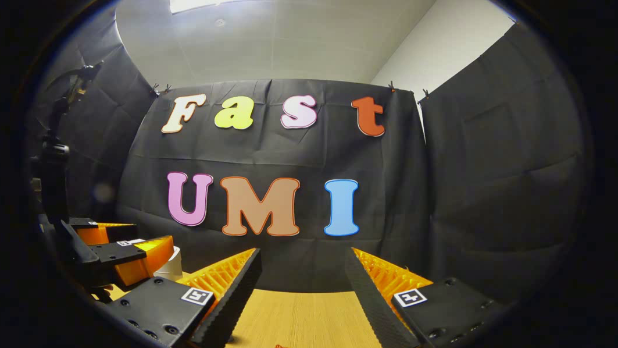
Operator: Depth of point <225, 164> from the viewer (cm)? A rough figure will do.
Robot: The depth is 83cm.
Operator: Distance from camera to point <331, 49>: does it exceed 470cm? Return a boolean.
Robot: false
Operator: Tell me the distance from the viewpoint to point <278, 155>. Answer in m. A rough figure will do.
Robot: Close to 0.86m.
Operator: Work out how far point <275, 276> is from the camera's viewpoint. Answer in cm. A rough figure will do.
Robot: 72cm.
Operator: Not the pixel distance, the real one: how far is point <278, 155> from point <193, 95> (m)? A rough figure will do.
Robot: The distance is about 0.83m.
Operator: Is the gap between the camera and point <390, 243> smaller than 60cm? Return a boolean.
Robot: false
